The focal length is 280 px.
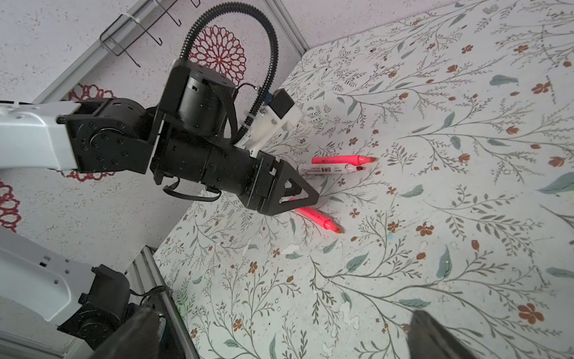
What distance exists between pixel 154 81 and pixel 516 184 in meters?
0.739

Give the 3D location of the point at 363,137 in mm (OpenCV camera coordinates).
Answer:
(124, -65, 457)

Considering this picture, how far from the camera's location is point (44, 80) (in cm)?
57.8

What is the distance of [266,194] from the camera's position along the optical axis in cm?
33.9

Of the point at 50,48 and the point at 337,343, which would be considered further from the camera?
the point at 50,48

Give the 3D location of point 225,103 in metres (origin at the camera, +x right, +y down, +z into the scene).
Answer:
(-0.067, -0.078, 0.299)

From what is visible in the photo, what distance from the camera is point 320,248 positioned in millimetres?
382

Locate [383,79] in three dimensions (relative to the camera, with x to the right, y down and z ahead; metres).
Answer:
(0.179, -0.174, 0.514)

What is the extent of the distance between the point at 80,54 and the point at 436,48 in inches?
28.62

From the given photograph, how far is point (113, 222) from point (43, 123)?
0.511 meters

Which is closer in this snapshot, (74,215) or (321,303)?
(321,303)

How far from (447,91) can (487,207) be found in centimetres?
19.1

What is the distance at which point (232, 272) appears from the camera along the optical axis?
1.526 ft

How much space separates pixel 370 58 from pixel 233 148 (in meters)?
0.399

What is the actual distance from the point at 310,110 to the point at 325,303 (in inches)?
15.80

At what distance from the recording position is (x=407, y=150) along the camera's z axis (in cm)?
38.5

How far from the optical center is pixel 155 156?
1.052ft

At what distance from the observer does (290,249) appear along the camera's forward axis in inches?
16.31

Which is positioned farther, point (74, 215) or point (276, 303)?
point (74, 215)

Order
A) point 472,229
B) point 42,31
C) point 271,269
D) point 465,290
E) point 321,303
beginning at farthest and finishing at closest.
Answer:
1. point 42,31
2. point 271,269
3. point 321,303
4. point 472,229
5. point 465,290

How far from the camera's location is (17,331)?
62.4 centimetres

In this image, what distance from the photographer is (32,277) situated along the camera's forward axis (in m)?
0.341

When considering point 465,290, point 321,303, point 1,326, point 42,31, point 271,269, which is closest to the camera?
point 465,290
